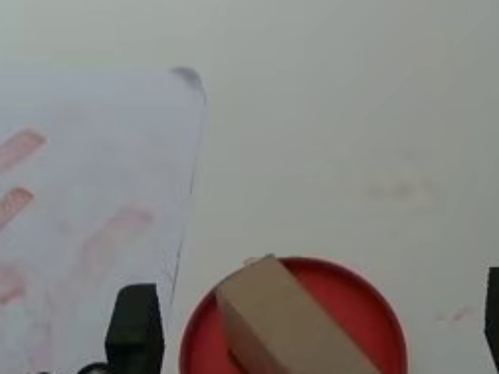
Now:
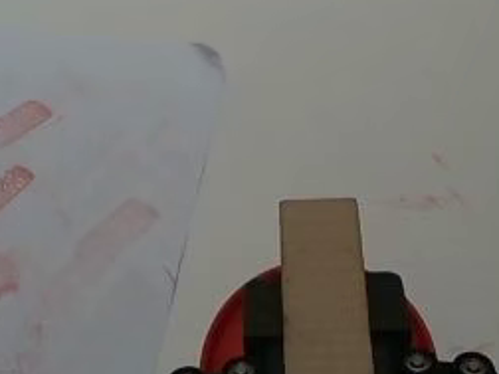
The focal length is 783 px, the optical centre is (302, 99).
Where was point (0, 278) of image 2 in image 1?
[7, 286]
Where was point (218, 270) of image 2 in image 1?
[214, 262]
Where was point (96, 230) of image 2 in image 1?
[95, 237]
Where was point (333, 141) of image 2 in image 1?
[311, 144]
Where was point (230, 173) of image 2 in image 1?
[218, 178]
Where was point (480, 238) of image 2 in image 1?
[454, 215]
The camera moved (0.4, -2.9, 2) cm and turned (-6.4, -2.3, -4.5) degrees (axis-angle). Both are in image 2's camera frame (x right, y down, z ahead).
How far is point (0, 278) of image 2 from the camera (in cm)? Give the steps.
Same point in image 1: (7, 286)
Lens distortion: small
Without the rotation = (7, 286) rotated by (6.4, 2.3, 4.5) degrees = (38, 172)
Shift in y = 172 - 278 = -106 px
Pixels from centre = 172 - 99 = 73 px
Depth = (focal length * move down - pixels from centre * move ahead) / shift = (783 * (-2.9) - 73 * 2) / (-106) = (-2270.7 - 146) / (-106) = -2416.7 / (-106) = 22.8 cm
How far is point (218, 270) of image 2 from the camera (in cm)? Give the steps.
Same point in image 1: (214, 262)
Lens distortion: small
Without the rotation = (214, 262) rotated by (6.4, 2.3, 4.5) degrees = (238, 166)
Shift in y = 166 - 270 = -104 px
Pixels from centre = 166 - 99 = 67 px
Depth = (focal length * move down - pixels from centre * move ahead) / shift = (783 * (-2.9) - 67 * 2) / (-104) = (-2270.7 - 134) / (-104) = -2404.7 / (-104) = 23.1 cm
